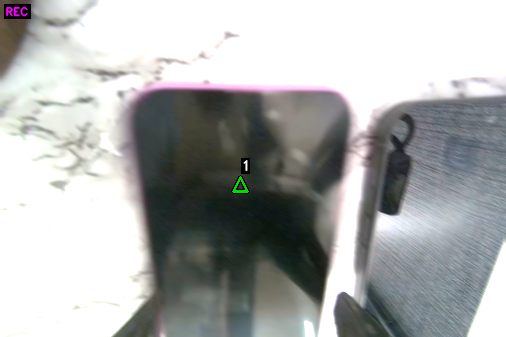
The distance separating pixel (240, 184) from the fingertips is 51 mm.
